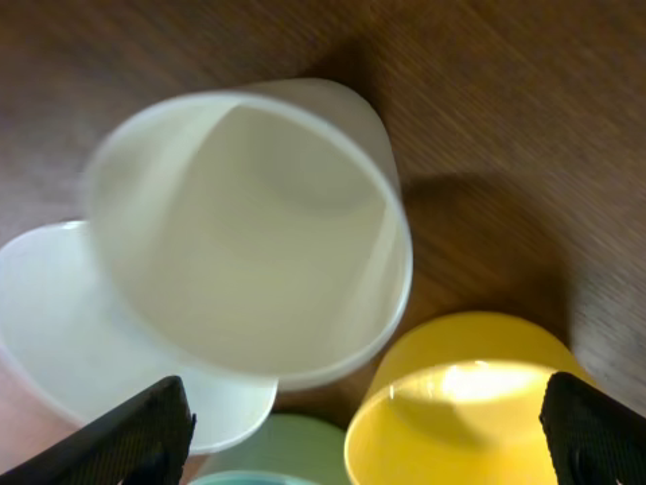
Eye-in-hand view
Q1. To slide the yellow bowl at pixel (446,425) toward the centre of the photo, which side of it should you push on, left or right?
A1. right

Q2. Looking at a transparency of this image from the side where it reads correctly, is the yellow bowl at pixel (446,425) to the right or left?
A2. right

